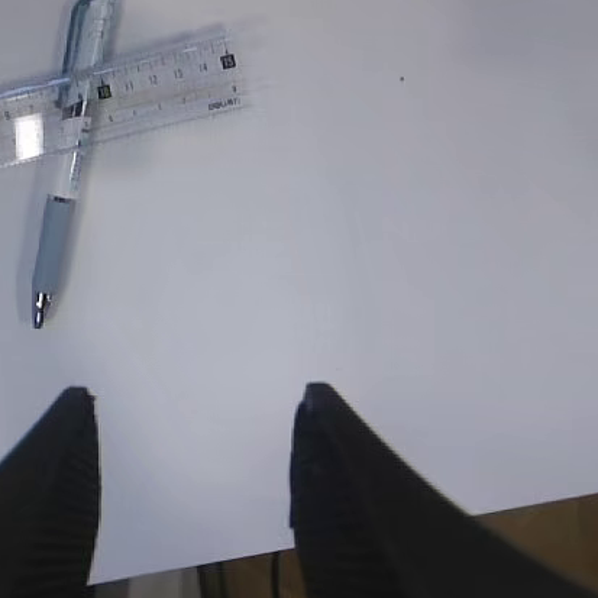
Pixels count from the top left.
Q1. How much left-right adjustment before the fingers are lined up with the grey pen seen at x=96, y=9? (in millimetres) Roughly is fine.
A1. left: 34 mm

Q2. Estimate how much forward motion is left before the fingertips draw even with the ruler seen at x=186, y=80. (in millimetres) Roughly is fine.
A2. 186 mm

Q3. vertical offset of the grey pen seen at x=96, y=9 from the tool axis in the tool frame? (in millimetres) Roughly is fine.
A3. up: 46 mm

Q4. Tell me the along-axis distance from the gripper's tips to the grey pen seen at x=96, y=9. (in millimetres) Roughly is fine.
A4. 196 mm

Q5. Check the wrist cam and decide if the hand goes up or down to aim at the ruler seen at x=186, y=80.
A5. up

